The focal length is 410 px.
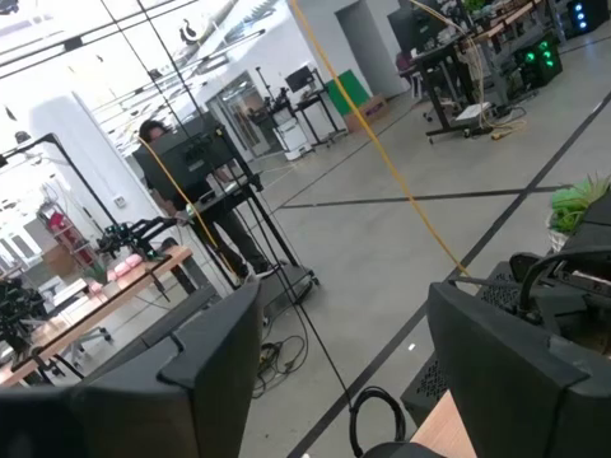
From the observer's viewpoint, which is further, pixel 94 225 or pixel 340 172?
pixel 340 172

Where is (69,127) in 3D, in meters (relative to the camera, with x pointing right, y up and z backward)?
(-1.760, 0.754, -3.079)

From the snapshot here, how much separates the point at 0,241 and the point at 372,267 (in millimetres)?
2553

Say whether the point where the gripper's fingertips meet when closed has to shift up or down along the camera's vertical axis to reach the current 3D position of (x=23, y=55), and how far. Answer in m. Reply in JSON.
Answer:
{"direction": "up", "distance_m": 1.245}

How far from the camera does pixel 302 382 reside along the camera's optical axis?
89.06 inches

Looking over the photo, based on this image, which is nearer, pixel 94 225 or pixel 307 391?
pixel 307 391

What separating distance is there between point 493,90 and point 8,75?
458.9cm

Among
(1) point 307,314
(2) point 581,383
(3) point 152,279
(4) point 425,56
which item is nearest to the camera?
(2) point 581,383

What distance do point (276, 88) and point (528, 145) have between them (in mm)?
3530

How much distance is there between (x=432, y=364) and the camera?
1.108 metres

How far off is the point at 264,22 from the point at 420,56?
2291mm

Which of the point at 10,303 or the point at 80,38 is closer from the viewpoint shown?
the point at 10,303

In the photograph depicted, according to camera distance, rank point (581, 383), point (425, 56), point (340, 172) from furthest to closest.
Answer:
point (340, 172)
point (425, 56)
point (581, 383)

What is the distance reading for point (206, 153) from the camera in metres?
2.767

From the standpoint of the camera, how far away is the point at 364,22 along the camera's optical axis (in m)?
6.034

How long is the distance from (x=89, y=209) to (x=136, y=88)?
111.8 centimetres

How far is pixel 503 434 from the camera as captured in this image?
0.239 ft

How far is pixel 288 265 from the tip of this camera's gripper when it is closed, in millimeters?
3282

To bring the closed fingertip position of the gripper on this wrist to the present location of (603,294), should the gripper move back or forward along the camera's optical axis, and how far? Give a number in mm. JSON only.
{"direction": "forward", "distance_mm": 229}

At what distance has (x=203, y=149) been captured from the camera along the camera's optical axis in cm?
274.1

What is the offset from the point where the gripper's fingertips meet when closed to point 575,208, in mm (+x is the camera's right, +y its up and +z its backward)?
(441, 55, -569)

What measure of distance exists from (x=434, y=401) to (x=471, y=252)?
5.723 feet

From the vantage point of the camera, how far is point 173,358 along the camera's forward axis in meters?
0.065

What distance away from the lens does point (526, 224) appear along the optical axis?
2.557 metres

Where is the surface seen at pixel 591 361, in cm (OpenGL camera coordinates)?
(4.5, -2.1, -6.4)

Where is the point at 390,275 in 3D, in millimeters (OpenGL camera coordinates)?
(576, -316, -2792)

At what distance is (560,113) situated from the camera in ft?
12.409
